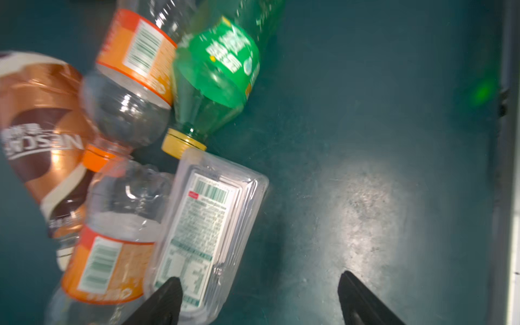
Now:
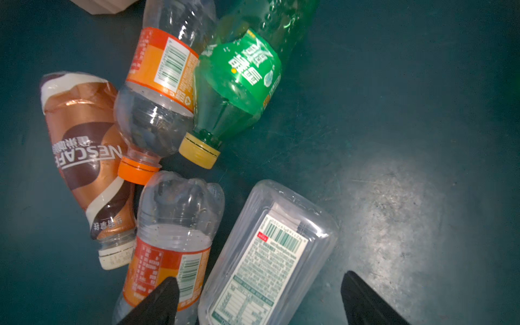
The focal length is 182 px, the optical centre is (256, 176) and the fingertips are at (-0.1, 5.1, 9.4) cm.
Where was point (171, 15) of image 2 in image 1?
[148, 1]
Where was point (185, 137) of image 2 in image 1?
[167, 133]
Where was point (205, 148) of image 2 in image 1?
[191, 142]
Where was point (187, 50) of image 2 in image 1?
[162, 35]
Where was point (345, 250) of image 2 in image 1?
[321, 245]
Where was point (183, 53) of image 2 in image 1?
[157, 37]
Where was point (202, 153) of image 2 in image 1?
[188, 148]
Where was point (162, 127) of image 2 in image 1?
[134, 116]
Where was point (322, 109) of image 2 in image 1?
[301, 109]
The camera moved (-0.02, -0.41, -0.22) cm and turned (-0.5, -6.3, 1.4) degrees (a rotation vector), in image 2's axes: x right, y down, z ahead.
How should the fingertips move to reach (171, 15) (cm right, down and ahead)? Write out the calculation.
In image 1: (148, 1)
Lens distortion: small
Without the rotation = (148, 1) rotated by (0.5, 6.3, -1.4) degrees = (169, 10)
Parallax in y = 10 - 15 = -5 px, too small to triangulate
Depth by eye ≈ 13.7 cm
Right of the camera ≈ -6.4 cm
Down from the camera ≈ -11.3 cm
From the fingertips = (right, down, depth) - fingertips = (-6.4, -11.3, 13.7) - (-0.1, 5.1, 9.4) = (-6.3, -16.4, 4.3) cm
Is that point where the fingertips would close? no
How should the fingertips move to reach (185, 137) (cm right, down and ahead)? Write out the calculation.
In image 1: (167, 133)
Lens distortion: small
Without the rotation = (167, 133) rotated by (0.5, 6.3, -1.4) degrees = (189, 135)
Parallax in x = 189 - 185 = 4 px, too small to triangulate
Depth by eye ≈ 13.9 cm
Right of the camera ≈ -5.5 cm
Down from the camera ≈ -2.7 cm
From the fingertips = (right, down, depth) - fingertips = (-5.5, -2.7, 13.9) - (-0.1, 5.1, 9.4) = (-5.4, -7.8, 4.5) cm
Is that point where the fingertips would close? no
